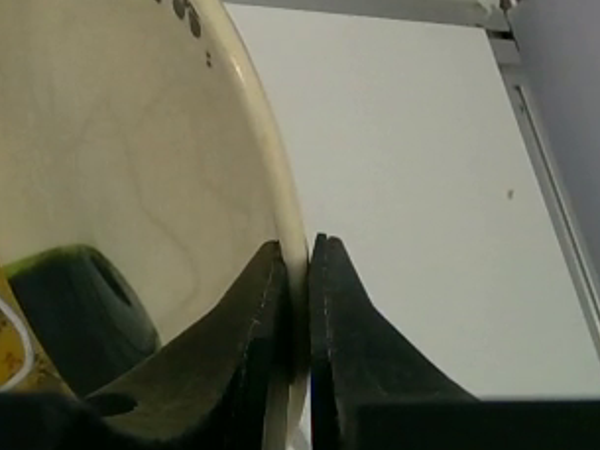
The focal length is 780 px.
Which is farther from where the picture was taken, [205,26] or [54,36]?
[54,36]

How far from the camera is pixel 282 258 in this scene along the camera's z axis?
0.129 metres

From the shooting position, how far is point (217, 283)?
0.584 feet

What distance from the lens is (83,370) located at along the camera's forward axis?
219 mm

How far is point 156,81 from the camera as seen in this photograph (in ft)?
0.563

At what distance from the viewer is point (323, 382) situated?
84mm

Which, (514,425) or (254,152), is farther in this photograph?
(254,152)

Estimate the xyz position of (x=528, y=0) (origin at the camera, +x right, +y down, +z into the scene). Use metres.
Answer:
(0.183, -0.180, 0.604)

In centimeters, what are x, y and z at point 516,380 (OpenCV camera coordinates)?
(12.6, 9.0, 45.7)

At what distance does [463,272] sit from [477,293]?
0.015 metres

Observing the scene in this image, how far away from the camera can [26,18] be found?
0.197 m

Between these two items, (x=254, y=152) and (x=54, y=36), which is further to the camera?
(x=54, y=36)

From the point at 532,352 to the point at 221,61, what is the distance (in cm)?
38.7

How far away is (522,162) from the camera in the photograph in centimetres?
52.6

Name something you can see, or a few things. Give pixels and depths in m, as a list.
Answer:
- cream plate [91, 111]: 0.196 m

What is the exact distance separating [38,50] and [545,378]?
370 millimetres

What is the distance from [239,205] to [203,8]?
0.046 meters

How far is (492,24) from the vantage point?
58.5 cm
